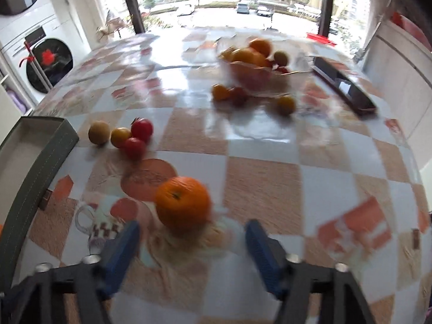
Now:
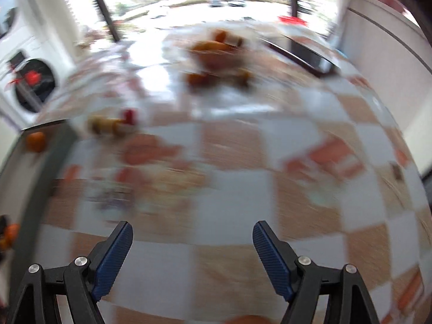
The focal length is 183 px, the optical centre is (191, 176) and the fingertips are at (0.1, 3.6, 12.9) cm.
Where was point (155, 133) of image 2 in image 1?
[168, 158]
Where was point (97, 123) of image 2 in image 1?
[102, 131]
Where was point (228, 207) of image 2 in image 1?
[246, 277]
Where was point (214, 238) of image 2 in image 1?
[225, 310]
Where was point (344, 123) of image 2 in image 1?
[379, 178]
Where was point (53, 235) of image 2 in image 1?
[38, 258]
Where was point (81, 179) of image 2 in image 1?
[74, 199]
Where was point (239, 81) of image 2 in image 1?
[276, 107]
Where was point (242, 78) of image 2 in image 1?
[280, 104]
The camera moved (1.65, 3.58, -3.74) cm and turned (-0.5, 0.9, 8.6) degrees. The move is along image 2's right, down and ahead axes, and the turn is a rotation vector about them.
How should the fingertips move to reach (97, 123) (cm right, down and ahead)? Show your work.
Same point in image 1: (102, 131)
Lens distortion: too large to triangulate
Depth by eye: about 20.9 cm
Right of the camera: about -12.3 cm
Down from the camera: about -7.0 cm
Offset = (right, down, depth) - fingertips = (-12.3, -7.0, 20.9) - (0.1, 3.6, 12.9) = (-12.4, -10.6, 8.0) cm
Between the fingers? no
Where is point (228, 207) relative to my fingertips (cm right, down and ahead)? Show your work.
Same point in image 1: (246, 277)
Lens distortion: too large to triangulate
Depth by eye: about 14.4 cm
Right of the camera = (x - centre x) * depth / focal length = (228 - 191) * 14.4 / 183 = 2.9 cm
Down from the camera = (y - centre y) * depth / focal length = (207 - 176) * 14.4 / 183 = 2.4 cm
Offset = (right, down, depth) - fingertips = (2.9, 2.4, 14.4) - (0.1, 3.6, 12.9) = (2.8, -1.2, 1.5) cm
Between the fingers? no
